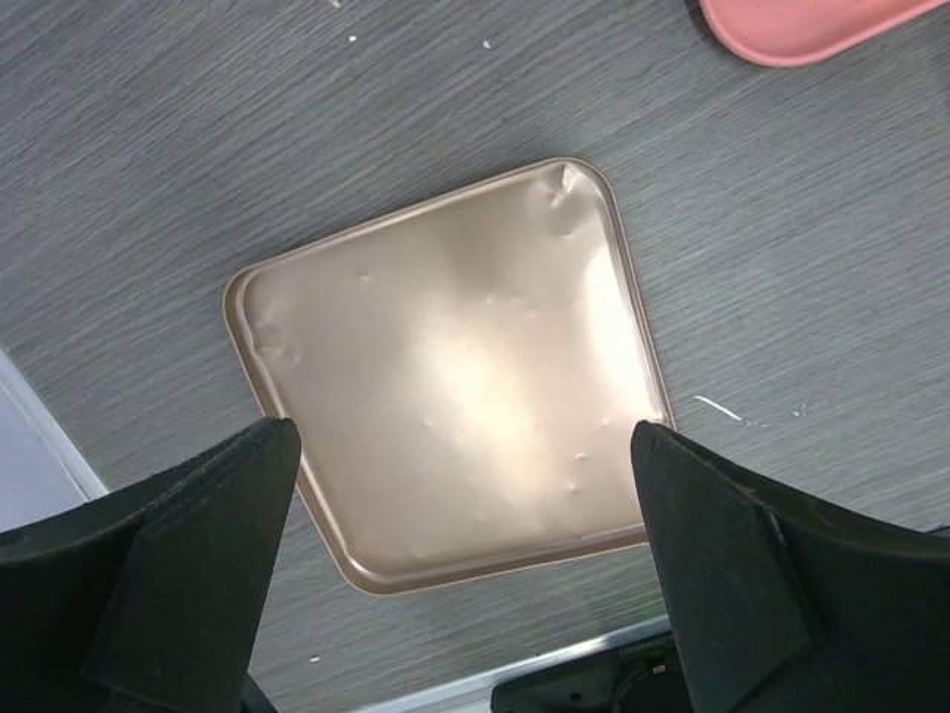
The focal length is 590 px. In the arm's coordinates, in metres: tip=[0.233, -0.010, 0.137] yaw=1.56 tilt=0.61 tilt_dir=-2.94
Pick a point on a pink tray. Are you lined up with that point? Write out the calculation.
Pink tray: at (777, 33)
Spot straight below the gripper: (504, 324)
Error right in the image ≈ 0.101 m
Error up in the image ≈ 0.117 m
Image right, in the arm's axes = (cos(yaw), sin(yaw)) = (cos(1.56), sin(1.56)) = (0.011, 1.000)
Image up, in the arm's axes = (-sin(yaw), cos(yaw)) = (-1.000, 0.011)
Move = error right · image right + error up · image up = 0.101 · (0.011, 1.000) + 0.117 · (-1.000, 0.011) = (-0.116, 0.102) m
Target = tip + move = (0.233, -0.010) + (-0.116, 0.102) = (0.117, 0.092) m
Distance to move = √((-0.116)² + 0.102²) = 0.154 m
Lined up (within 0.02 m)? 0.154 ≥ 0.02, so no
